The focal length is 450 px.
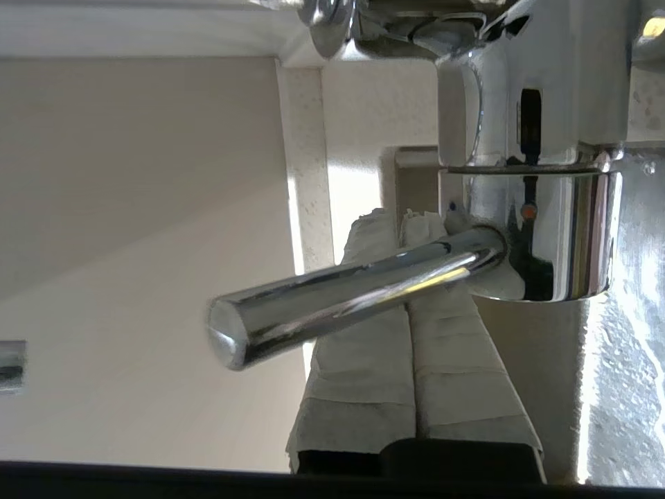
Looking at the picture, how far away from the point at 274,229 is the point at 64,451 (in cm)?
40.5

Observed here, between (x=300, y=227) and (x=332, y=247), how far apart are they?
0.051 metres

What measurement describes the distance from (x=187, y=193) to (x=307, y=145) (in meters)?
0.159

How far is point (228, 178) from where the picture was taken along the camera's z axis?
0.561 meters

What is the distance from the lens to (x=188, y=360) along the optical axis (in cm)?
61.5

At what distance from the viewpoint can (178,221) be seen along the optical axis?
1.853ft

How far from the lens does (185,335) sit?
0.606 metres

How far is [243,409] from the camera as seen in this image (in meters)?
0.648

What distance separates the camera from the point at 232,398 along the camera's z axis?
64.1cm

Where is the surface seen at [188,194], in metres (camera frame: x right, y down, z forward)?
(-0.176, -0.068, 0.558)

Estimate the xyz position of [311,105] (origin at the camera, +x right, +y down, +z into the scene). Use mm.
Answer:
(-26, -177, 551)

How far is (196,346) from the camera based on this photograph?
613 mm

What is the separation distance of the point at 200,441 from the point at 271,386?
13.0 cm

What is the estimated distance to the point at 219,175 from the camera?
55.8cm

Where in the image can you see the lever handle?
(351, 297)
